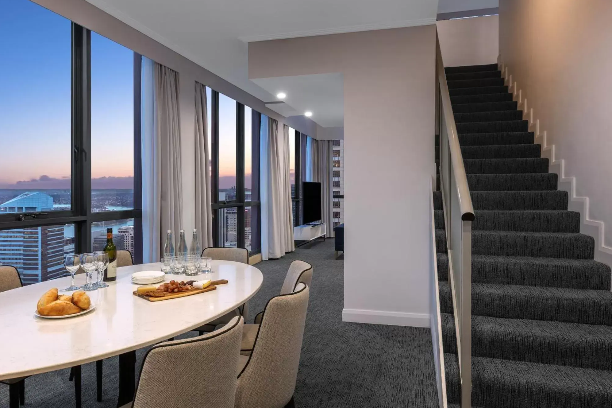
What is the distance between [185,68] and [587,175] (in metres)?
4.06

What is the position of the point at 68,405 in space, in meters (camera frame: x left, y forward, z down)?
(1.38, 2.26, 1.17)

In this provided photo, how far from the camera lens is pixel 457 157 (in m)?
2.10

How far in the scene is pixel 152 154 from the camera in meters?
3.94

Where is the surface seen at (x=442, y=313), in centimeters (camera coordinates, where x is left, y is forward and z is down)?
(-89, 253, 71)

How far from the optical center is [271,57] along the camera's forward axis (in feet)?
13.1

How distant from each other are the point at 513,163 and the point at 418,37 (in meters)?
1.51

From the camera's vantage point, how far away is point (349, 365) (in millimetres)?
2811

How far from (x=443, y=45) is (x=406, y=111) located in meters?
4.33

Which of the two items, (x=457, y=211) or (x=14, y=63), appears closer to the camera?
(x=457, y=211)

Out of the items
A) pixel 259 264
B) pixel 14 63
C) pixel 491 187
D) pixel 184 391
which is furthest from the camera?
pixel 259 264

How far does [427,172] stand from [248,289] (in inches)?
90.1

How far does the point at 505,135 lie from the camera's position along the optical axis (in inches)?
164

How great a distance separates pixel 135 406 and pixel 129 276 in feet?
4.08

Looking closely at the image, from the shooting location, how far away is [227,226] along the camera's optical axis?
599 centimetres

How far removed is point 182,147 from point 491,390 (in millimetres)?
3733

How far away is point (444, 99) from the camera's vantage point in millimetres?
2744

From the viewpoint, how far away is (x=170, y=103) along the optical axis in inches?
162

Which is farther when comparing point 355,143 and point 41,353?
point 355,143

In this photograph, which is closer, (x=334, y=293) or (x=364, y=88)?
(x=364, y=88)

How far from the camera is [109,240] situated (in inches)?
82.1

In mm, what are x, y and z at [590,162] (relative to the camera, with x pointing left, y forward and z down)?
(-2140, 2953, -314)

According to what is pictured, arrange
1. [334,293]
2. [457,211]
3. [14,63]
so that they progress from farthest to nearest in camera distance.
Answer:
[334,293] → [14,63] → [457,211]
